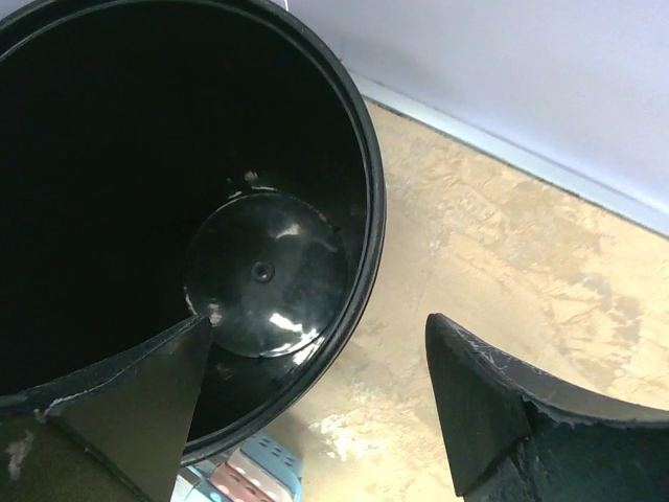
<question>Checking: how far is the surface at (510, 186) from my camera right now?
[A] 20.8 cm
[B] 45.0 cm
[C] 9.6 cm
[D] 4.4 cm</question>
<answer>B</answer>
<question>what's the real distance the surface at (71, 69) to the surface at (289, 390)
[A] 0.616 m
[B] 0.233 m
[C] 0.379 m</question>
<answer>B</answer>
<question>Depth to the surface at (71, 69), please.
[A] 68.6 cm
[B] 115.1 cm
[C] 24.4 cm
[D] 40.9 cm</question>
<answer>C</answer>
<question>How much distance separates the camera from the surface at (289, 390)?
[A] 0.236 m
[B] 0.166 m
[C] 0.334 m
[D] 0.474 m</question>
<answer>B</answer>
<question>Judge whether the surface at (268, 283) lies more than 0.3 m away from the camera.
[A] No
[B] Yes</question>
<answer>B</answer>
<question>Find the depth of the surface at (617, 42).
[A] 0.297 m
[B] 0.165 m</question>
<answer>A</answer>
